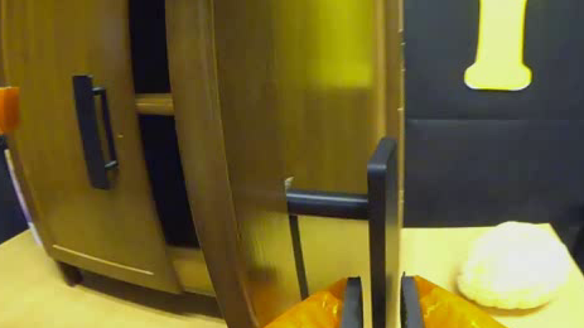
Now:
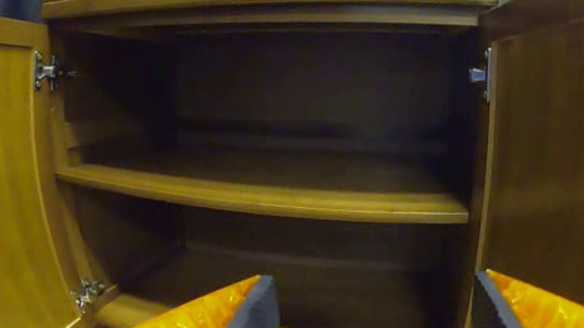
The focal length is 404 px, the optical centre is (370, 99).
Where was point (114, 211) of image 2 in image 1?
hidden
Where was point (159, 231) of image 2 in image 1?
hidden
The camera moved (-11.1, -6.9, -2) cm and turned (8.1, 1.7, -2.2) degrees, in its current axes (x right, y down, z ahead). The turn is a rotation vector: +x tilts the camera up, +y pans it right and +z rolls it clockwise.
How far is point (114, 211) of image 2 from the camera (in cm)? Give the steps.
Same point in image 1: hidden, so can't triangulate
Depth by eye ≈ 53.6 cm
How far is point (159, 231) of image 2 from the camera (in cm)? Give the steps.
Same point in image 1: hidden, so can't triangulate
Depth by eye ≈ 66.6 cm
